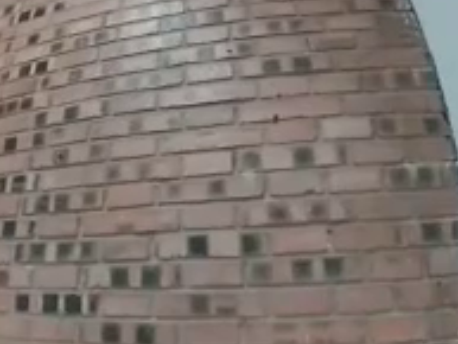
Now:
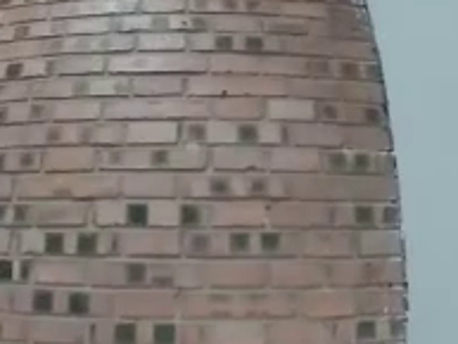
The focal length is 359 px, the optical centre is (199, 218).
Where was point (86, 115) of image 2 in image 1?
[143, 151]
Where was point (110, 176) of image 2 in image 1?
[169, 210]
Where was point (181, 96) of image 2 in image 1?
[233, 124]
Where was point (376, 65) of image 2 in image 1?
[430, 71]
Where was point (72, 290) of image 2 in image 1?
[138, 322]
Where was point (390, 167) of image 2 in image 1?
[456, 178]
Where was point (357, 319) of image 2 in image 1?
[429, 343]
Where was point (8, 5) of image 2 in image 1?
[60, 51]
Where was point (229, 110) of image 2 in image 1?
[282, 134]
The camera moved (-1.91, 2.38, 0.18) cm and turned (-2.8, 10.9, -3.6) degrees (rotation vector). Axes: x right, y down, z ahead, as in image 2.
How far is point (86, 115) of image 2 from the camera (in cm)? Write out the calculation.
Same point in image 1: (143, 151)
Lens distortion: too large to triangulate
Depth by eye ≈ 77.0 cm
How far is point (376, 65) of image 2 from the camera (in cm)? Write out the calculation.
Same point in image 1: (430, 71)
Lens distortion: too large to triangulate
Depth by eye ≈ 80.6 cm
